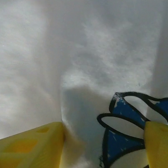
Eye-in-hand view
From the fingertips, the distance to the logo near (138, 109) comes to 2 centimeters.
